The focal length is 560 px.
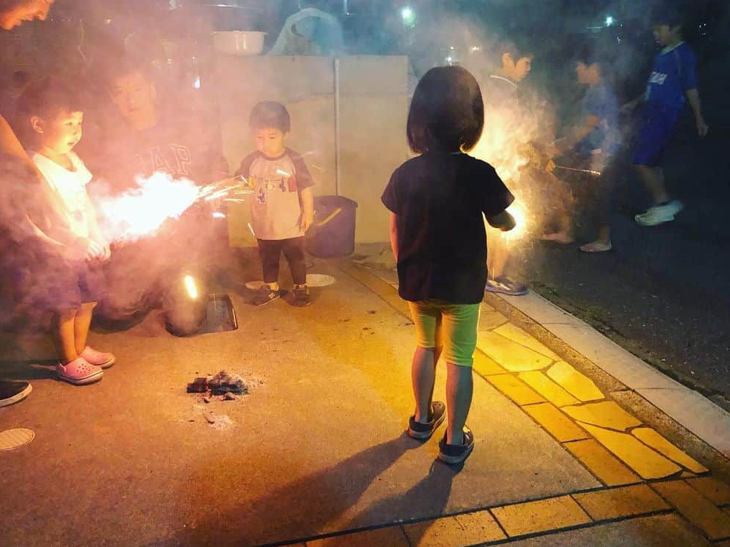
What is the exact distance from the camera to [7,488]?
9.34 ft

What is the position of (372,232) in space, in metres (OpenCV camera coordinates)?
(0.09, -0.55, 7.36)

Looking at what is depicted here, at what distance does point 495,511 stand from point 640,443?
1.18 metres

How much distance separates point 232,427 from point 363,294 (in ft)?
8.00

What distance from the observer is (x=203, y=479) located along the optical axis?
2.93m

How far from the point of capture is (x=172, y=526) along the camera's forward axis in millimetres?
2606

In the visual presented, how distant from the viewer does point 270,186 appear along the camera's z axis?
16.7 feet

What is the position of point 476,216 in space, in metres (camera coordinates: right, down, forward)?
(0.58, -0.30, 2.91)

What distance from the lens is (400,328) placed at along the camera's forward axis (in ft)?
15.8

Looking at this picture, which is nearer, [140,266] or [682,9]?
[140,266]

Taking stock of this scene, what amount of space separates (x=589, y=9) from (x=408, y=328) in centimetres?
2173

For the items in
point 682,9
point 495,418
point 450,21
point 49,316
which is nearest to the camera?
point 495,418

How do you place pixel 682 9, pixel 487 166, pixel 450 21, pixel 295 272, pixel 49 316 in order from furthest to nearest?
pixel 450 21
pixel 682 9
pixel 295 272
pixel 49 316
pixel 487 166

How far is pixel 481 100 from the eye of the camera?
2863 millimetres

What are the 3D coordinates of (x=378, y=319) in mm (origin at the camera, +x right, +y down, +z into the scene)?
(123, 411, 4991)

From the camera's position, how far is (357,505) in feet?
9.06

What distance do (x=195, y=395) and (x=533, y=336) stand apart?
282cm

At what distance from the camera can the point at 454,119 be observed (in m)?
2.78

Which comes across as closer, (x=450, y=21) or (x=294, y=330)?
(x=294, y=330)

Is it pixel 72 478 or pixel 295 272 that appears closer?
pixel 72 478

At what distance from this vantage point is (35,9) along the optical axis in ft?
10.9

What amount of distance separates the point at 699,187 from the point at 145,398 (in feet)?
35.7

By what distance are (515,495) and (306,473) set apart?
1.10m
